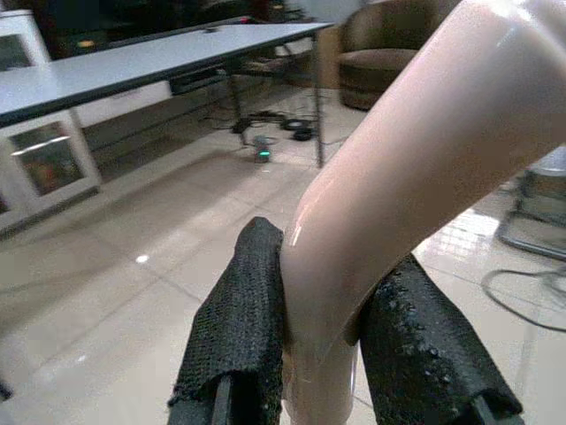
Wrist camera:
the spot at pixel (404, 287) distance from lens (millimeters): 66
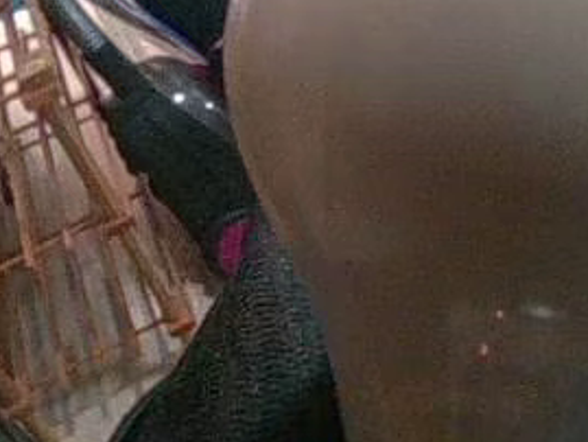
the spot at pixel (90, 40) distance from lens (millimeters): 1063
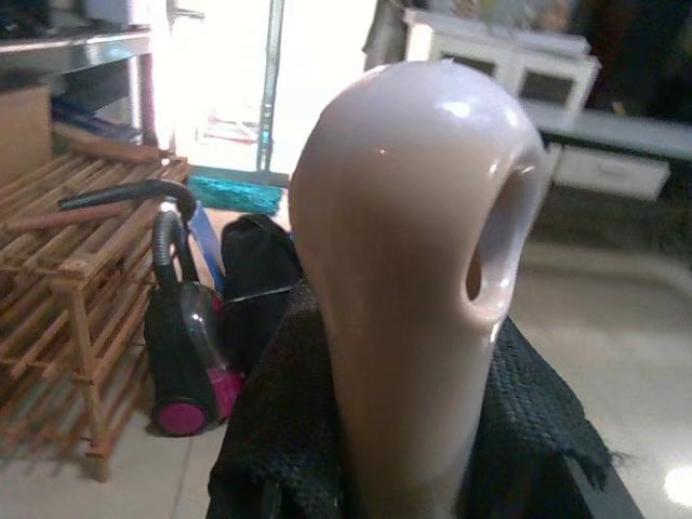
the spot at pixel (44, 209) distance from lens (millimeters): 759
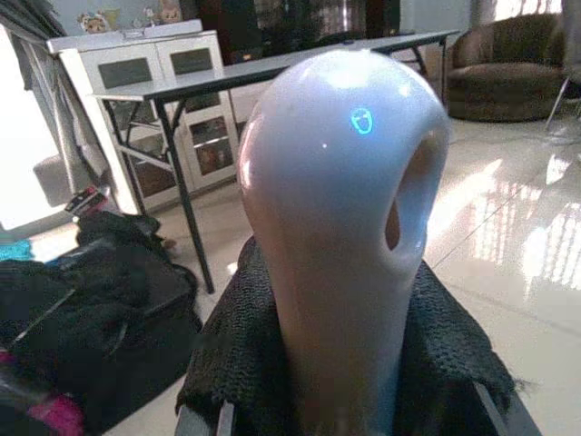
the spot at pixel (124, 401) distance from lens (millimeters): 869
